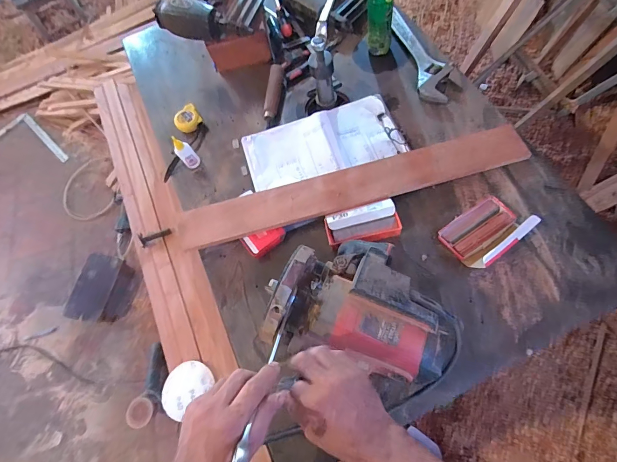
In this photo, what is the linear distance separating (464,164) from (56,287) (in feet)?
5.81

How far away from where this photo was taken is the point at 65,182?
1.89 meters

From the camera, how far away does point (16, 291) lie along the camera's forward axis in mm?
1656

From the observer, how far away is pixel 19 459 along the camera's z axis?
4.435 ft

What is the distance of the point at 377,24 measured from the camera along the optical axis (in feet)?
2.45

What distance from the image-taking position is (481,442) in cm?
114.5

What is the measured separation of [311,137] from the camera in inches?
28.96

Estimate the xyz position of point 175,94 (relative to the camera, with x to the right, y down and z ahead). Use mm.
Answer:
(-333, -342, 889)

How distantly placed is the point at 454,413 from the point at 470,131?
98.3 centimetres

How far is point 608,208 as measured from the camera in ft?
3.84

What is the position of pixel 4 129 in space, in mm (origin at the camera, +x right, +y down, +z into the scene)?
(-1755, -591, 2084)

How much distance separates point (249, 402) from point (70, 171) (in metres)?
2.03

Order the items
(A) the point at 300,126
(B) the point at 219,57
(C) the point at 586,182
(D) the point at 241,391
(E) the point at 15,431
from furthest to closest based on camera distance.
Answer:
(E) the point at 15,431 > (C) the point at 586,182 > (B) the point at 219,57 > (A) the point at 300,126 > (D) the point at 241,391

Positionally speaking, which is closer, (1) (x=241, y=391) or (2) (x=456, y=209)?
(1) (x=241, y=391)

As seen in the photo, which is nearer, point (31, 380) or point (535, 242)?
point (535, 242)

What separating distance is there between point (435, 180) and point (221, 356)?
511 mm

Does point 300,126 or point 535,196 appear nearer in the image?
point 535,196

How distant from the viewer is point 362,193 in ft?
2.16

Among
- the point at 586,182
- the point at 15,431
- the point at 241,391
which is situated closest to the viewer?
the point at 241,391

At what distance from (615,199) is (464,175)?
2.792 feet

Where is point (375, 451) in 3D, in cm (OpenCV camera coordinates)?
(7.2, 23.6, 37.2)

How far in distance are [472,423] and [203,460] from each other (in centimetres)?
113.4

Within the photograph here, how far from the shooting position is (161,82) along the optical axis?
0.91 m
